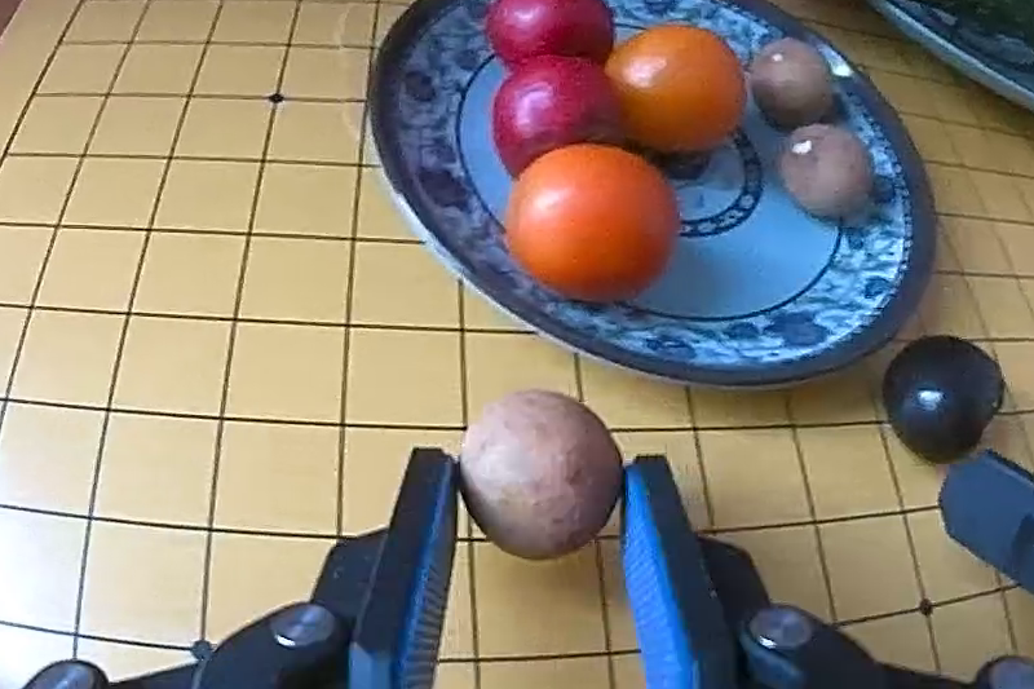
**Question:** Looking at this image, is the blue-patterned plate at (768,295) placed to the right or the left of the orange tomato at (588,213)?
Options: left | right
**Answer:** right

**Question:** Is the orange tomato at (588,213) narrow enough relative to a 2 cm gripper opening?
Options: No | Yes
**Answer:** No

**Question:** Tell me if the dark round fruit at (940,389) is up or down from the orange tomato at (588,213) in this photo.
Options: up | down
**Answer:** down

**Question:** Which way, left or right, should the blue-patterned plate at (768,295) be dragged across the image to reach the dark round fruit at (940,389)?
Options: left | right
**Answer:** right

